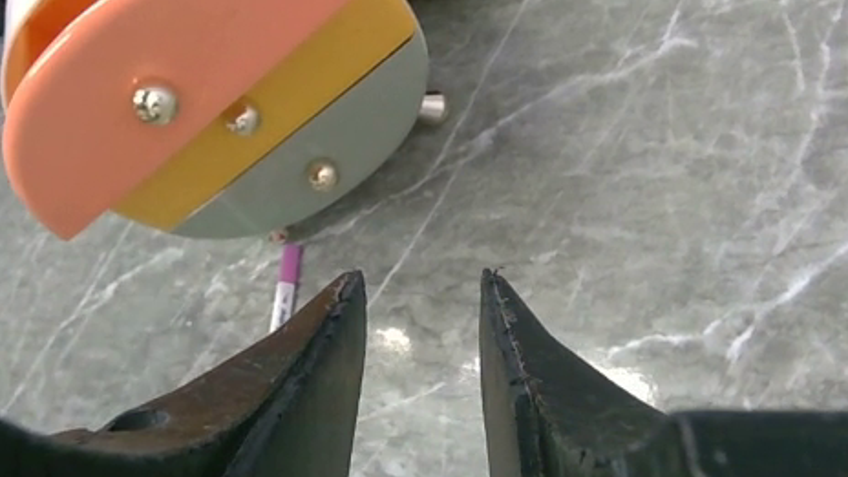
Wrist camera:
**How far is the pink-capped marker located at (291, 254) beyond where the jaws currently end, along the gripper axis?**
0.235m

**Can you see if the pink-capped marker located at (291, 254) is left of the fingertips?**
Yes

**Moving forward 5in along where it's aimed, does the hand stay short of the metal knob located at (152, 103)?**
Yes

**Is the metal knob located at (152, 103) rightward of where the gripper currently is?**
No

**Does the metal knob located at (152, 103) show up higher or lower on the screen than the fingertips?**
Higher

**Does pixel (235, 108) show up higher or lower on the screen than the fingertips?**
Higher

